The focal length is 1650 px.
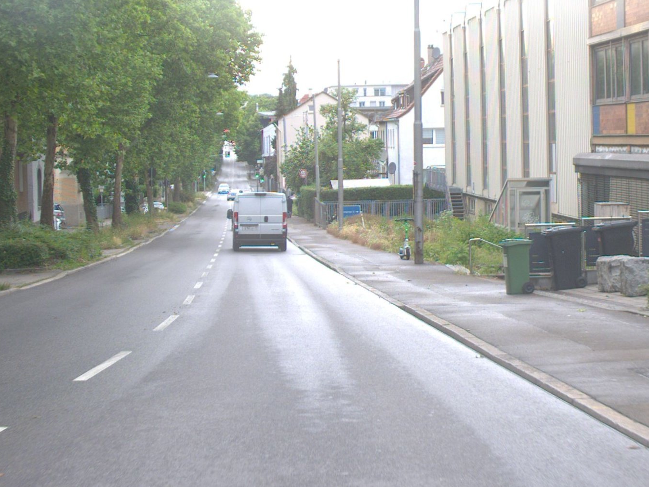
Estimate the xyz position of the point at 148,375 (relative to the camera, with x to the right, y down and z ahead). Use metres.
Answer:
(-1.59, 1.19, 14.91)

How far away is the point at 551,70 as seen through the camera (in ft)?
218

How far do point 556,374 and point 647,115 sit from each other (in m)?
37.7

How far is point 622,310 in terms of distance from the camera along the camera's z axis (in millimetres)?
22261

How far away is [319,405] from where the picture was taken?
1248cm

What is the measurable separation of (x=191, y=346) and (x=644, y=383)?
6.06 meters

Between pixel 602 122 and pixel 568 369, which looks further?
pixel 602 122

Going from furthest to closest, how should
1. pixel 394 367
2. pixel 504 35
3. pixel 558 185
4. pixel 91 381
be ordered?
1. pixel 504 35
2. pixel 558 185
3. pixel 394 367
4. pixel 91 381

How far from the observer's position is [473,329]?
19400 mm

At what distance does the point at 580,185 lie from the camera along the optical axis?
61167 mm

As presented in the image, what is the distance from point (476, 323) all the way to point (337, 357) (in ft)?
13.1

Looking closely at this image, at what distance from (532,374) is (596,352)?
152cm

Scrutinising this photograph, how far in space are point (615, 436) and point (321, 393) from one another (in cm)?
309

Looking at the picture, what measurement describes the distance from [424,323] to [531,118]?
50.9m

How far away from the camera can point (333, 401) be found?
1264 centimetres

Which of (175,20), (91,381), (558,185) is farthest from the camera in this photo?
(175,20)

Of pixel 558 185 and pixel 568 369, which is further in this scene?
pixel 558 185

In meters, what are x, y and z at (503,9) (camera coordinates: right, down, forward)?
(8.55, -11.09, 78.70)

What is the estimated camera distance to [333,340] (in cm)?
1862

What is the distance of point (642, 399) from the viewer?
40.2ft

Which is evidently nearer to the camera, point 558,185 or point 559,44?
point 558,185

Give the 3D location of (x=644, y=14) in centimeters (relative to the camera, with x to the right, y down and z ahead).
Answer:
(979, -695, 5040)

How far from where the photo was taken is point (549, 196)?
56.6 meters
